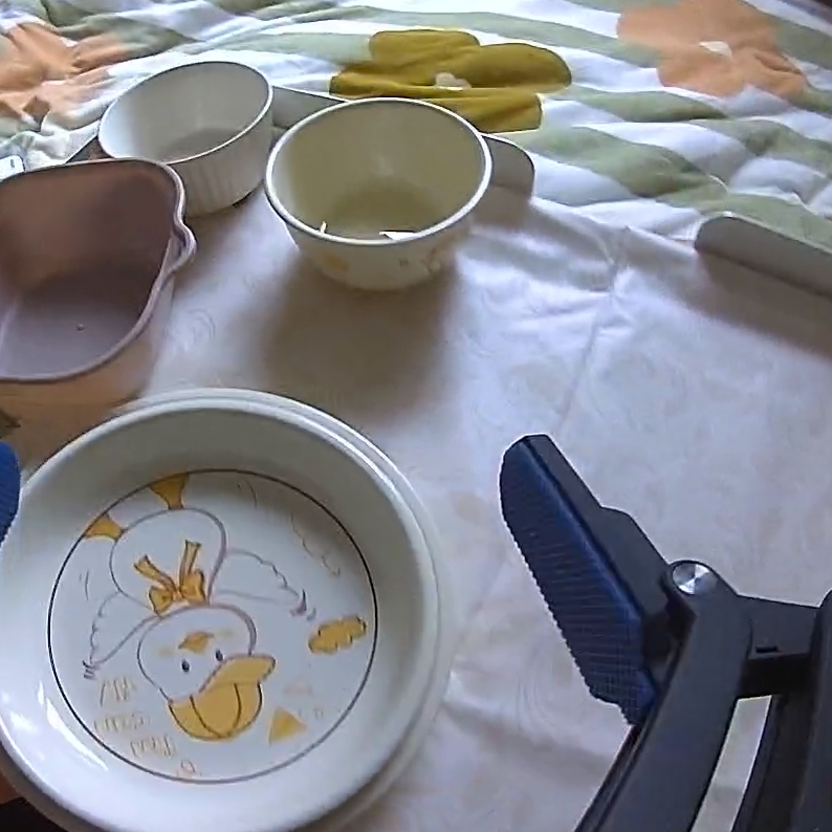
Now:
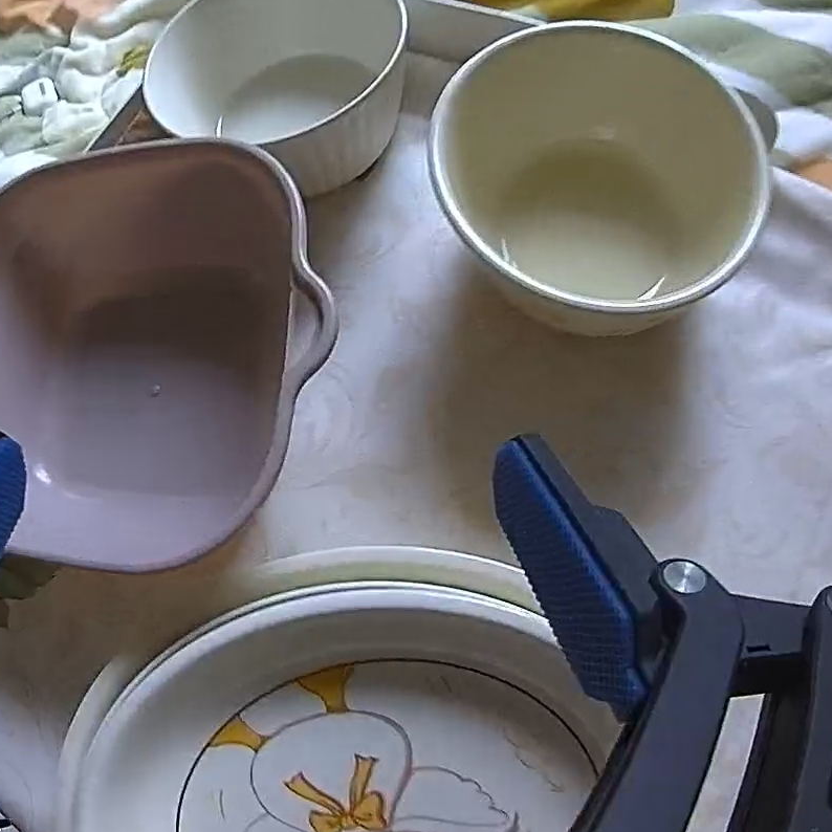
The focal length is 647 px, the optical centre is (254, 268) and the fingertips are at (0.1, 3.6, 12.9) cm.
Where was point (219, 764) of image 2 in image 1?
[88, 552]
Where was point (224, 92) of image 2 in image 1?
[153, 150]
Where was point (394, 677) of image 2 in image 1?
[217, 483]
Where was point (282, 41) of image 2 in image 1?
[193, 116]
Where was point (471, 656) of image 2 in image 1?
[272, 462]
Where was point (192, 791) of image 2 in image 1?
[66, 575]
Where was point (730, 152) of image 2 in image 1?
[468, 170]
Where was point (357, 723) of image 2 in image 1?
[189, 517]
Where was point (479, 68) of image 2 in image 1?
[308, 125]
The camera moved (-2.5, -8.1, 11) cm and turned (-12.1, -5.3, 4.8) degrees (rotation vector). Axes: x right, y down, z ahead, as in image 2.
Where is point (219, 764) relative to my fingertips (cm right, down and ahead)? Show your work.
In image 1: (88, 552)
Lens distortion: too large to triangulate
Depth ~ 15.1 cm
Right of the camera ~ -1.1 cm
Down from the camera ~ 14.8 cm
Offset = (right, down, depth) - fingertips = (-1.1, 14.8, 15.1) - (0.1, 3.6, 12.9) = (-1.2, 11.2, 2.2) cm
Would closing now pinch that exact spot? no
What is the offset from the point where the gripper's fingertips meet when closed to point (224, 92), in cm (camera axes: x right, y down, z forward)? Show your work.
In image 1: (153, 150)
Lens distortion: small
Without the rotation = (153, 150) rotated by (12.1, 5.3, -4.8) degrees = (193, 10)
Disparity in y = 10 - 92 = -82 px
Pixels from centre = 10 - 268 = -258 px
Depth = (focal length * move down - pixels from centre * move ahead) / disparity = (647 * (-8.1) - (-258) * 11) / (-82) = (-5240.7 - (-2838)) / (-82) = -2402.7 / (-82) = 29.3 cm
Right of the camera ~ -1.4 cm
Down from the camera ~ -8.2 cm
Offset = (right, down, depth) - fingertips = (-1.4, -8.2, 29.3) - (0.1, 3.6, 12.9) = (-1.5, -11.8, 16.4) cm
Would closing now pinch that exact spot? no
